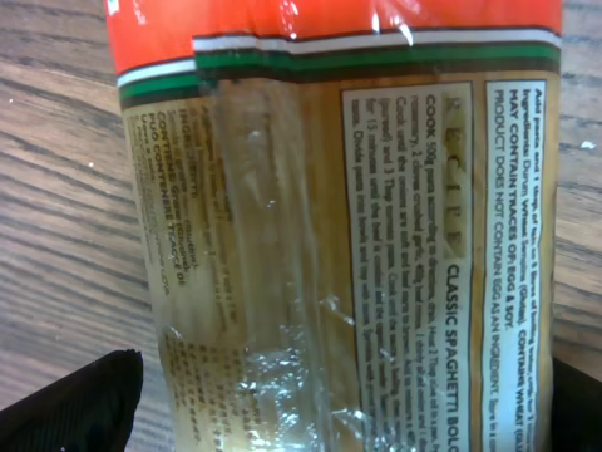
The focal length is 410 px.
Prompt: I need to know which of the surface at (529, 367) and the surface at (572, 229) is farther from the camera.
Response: the surface at (572, 229)

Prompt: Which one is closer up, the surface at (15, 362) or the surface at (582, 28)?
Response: the surface at (582, 28)

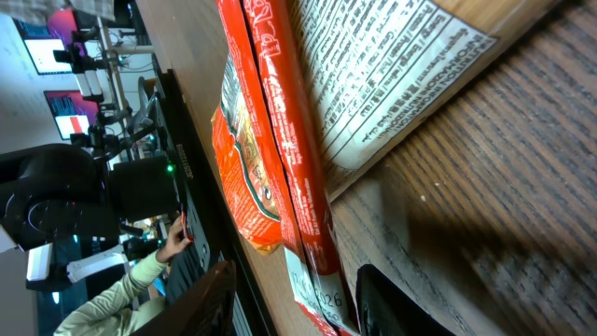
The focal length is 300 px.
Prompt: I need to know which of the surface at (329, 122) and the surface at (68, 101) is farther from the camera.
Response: the surface at (68, 101)

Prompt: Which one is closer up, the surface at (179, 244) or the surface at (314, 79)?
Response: the surface at (314, 79)

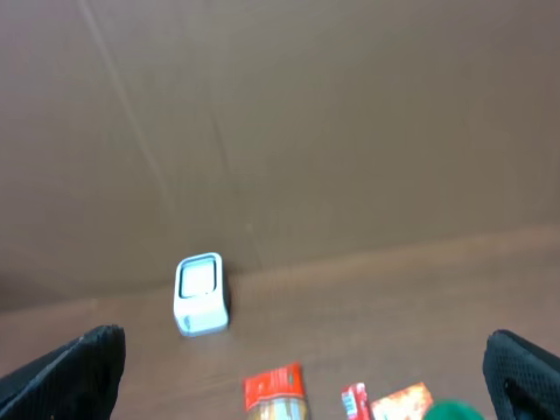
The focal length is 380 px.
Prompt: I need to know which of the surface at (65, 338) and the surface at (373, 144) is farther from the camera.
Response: the surface at (65, 338)

